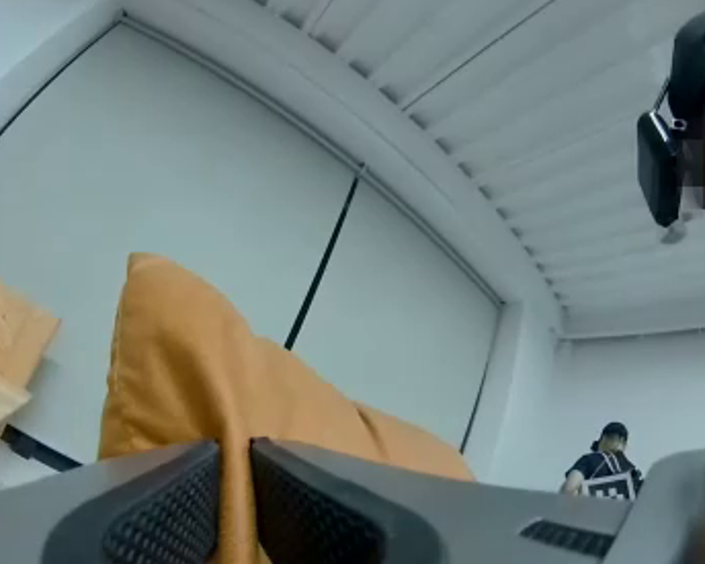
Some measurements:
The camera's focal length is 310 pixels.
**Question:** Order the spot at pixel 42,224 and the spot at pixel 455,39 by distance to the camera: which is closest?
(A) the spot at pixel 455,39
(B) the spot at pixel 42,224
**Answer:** (B) the spot at pixel 42,224

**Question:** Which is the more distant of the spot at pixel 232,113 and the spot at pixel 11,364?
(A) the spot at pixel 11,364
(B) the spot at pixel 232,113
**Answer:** (B) the spot at pixel 232,113

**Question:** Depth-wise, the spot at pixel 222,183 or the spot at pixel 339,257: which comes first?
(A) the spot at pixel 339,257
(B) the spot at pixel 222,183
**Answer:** (B) the spot at pixel 222,183

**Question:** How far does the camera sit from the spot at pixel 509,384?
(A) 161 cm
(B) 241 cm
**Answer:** (B) 241 cm

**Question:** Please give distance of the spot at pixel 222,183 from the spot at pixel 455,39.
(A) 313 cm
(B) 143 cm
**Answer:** (B) 143 cm

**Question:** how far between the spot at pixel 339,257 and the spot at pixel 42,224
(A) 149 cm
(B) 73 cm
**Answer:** (A) 149 cm

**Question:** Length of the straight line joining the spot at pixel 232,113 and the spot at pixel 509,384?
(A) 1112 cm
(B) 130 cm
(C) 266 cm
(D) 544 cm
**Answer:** (C) 266 cm

